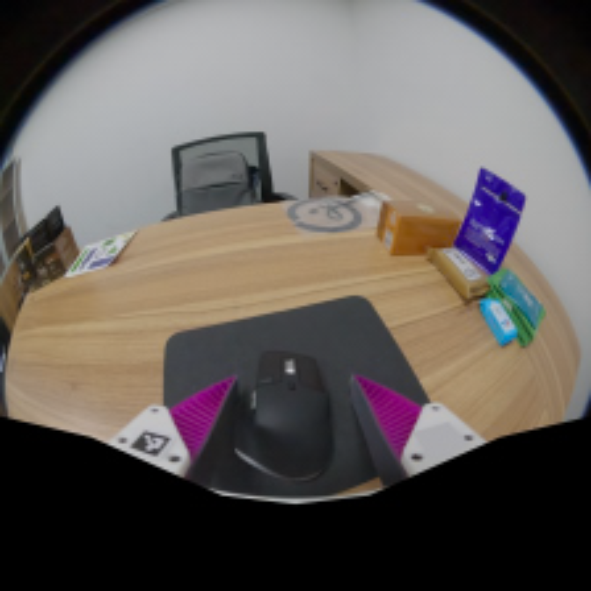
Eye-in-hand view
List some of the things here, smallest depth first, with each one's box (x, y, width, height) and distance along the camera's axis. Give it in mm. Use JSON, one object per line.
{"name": "black computer mouse", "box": [235, 351, 97, 129], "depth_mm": 148}
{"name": "black mouse pad", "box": [164, 296, 263, 203], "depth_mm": 246}
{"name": "brown cardboard box", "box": [427, 248, 61, 53], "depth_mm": 277}
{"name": "small brown box", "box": [377, 201, 85, 55], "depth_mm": 333}
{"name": "black office chair", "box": [164, 132, 132, 90], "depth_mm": 771}
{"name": "wooden cabinet", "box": [309, 153, 55, 45], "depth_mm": 1044}

